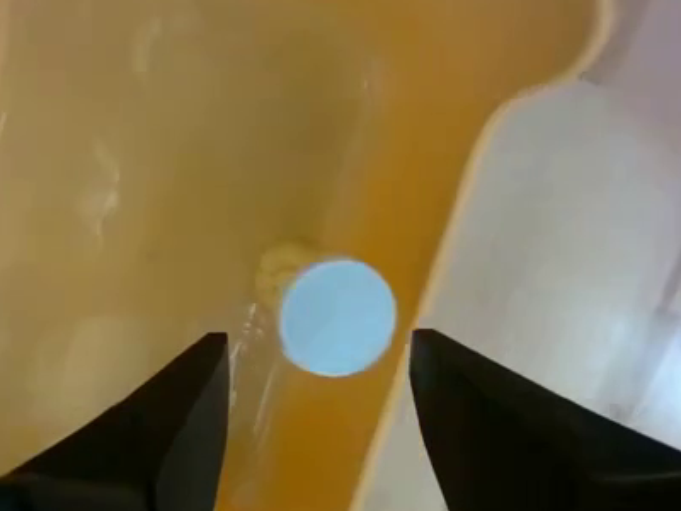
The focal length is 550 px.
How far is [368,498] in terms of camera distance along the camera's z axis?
8.02 inches

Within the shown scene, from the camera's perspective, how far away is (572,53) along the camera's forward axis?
11.7 centimetres

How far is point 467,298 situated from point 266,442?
8.6 centimetres

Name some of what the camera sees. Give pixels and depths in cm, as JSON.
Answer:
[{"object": "white-capped bottle", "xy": [336, 317], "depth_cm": 12.1}]

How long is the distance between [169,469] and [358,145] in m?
0.133

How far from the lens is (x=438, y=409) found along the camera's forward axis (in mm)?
102

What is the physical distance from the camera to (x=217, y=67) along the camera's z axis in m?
0.163

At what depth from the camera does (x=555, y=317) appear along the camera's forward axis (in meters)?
0.216

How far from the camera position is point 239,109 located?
0.549ft

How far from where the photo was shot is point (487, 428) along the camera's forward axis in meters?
0.083

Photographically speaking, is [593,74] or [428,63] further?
[593,74]

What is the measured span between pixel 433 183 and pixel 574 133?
86 mm

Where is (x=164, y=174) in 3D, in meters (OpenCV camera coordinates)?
(-0.053, -0.024, 0.164)

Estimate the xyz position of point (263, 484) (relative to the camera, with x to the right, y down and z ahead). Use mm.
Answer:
(-26, 77, 183)

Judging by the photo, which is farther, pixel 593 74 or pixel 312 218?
pixel 593 74

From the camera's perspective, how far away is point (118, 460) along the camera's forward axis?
0.193 feet

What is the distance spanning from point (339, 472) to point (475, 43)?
11.5 centimetres

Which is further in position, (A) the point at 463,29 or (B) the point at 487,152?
(B) the point at 487,152
